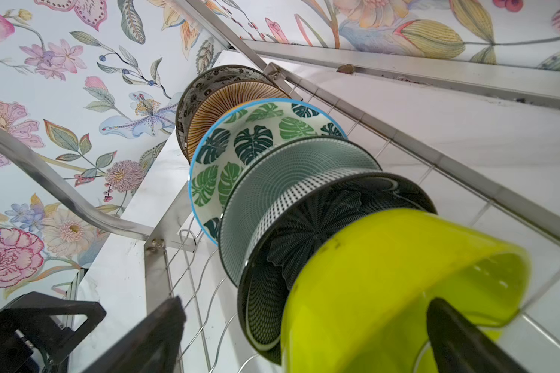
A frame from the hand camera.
Q: which way to nudge the arm for the leaf-print bowl near [222, 152], left or right
(1) right (2) left
A: 2
Q: How far is it, along the gripper's heading, from the fingertips to the leaf-print bowl near [222, 152]?
(1) 70 mm (2) 101 mm
A: 2
